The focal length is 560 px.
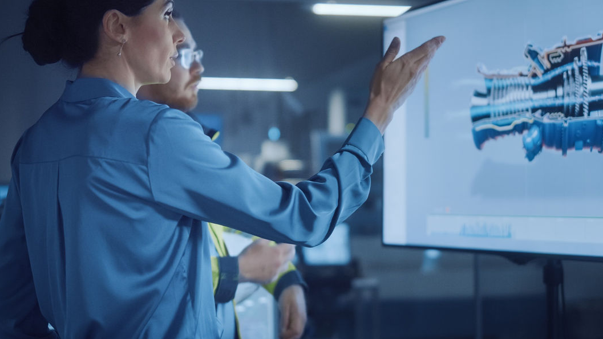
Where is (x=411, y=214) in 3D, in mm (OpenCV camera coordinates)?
(330, 135, 1670)

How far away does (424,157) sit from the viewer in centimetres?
164

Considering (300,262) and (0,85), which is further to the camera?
(300,262)

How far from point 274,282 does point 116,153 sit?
33.7 inches

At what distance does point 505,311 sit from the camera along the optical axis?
244 cm

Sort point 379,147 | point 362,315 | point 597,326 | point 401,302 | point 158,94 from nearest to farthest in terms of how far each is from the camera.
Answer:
point 379,147 → point 158,94 → point 597,326 → point 362,315 → point 401,302

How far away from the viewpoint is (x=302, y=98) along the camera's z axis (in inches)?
91.8

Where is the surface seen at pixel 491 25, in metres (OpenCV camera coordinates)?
(0.50, -0.38, 1.46)

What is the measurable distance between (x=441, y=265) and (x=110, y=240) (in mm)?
2488

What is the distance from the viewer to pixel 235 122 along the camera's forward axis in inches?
88.5

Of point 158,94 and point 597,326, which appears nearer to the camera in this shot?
point 158,94

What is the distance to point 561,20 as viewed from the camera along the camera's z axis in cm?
129

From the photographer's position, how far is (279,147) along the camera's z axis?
232cm

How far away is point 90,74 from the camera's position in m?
1.08

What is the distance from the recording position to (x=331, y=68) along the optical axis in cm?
236

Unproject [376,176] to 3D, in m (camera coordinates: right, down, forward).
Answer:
(0.36, 0.03, 2.67)

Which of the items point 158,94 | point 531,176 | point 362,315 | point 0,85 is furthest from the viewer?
point 362,315

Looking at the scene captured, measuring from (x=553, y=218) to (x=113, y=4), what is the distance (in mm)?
1064

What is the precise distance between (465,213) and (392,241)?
0.95 ft

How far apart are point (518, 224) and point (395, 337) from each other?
4.21 meters

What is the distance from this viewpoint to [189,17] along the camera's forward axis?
2.13 metres

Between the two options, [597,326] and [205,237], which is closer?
[205,237]

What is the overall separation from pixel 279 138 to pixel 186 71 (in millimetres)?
672
